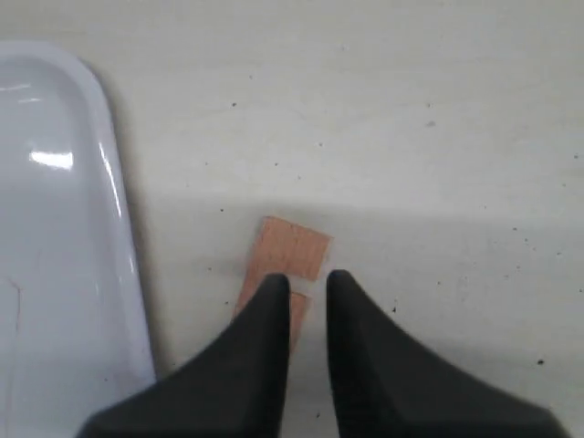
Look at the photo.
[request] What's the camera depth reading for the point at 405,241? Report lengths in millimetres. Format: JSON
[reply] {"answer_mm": 174}
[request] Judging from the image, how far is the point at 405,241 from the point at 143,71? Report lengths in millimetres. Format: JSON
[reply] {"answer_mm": 122}
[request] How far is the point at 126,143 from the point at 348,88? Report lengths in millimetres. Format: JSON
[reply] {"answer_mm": 89}
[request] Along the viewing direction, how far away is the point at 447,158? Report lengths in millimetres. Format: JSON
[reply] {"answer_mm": 175}
